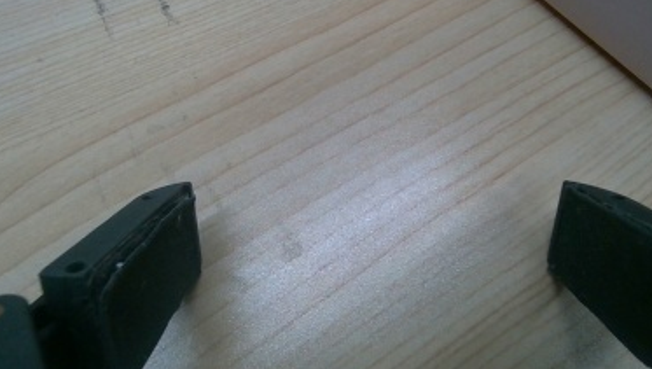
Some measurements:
<question>Estimate depth: the point at <633, 23>.
1: 11.5 centimetres
2: 6.1 centimetres
3: 21.5 centimetres</question>
<answer>1</answer>
<question>quick check: the point at <630, 343> or the point at <156, 133> closer to cam?
1: the point at <630, 343>
2: the point at <156, 133></question>
<answer>1</answer>
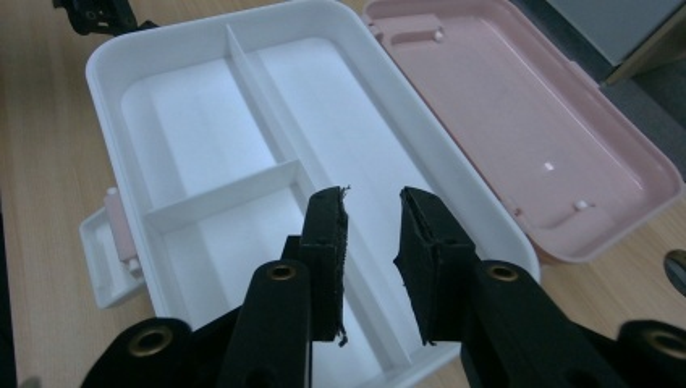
<question>Estimate depth: the point at <190, 67>.
1: 42.1 centimetres
2: 28.1 centimetres</question>
<answer>2</answer>
<question>quick check: the point at <55, 134> or the point at <665, 31> closer to cam?
1: the point at <665, 31>
2: the point at <55, 134></question>
<answer>2</answer>
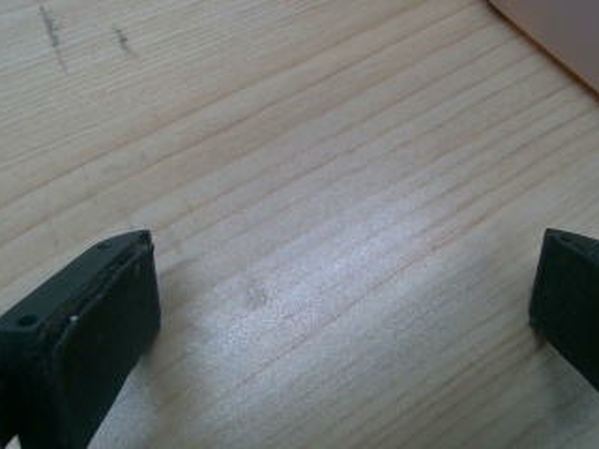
<question>Estimate depth: the point at <126, 28>.
1: 7.5 centimetres
2: 27.2 centimetres
3: 4.0 centimetres
4: 14.3 centimetres</question>
<answer>4</answer>
<question>quick check: the point at <75, 107> or the point at <560, 408> closer to cam?
1: the point at <560, 408>
2: the point at <75, 107></question>
<answer>1</answer>
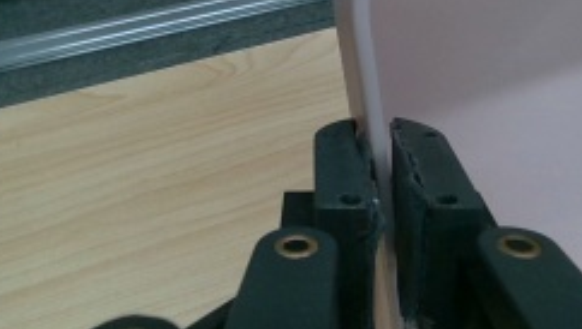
<question>Estimate depth: the point at <270, 210>.
1: 15.2 centimetres
2: 33.0 centimetres</question>
<answer>2</answer>
<question>quick check: the point at <155, 22> or the point at <405, 102> closer to cam?
1: the point at <155, 22>
2: the point at <405, 102></question>
<answer>2</answer>
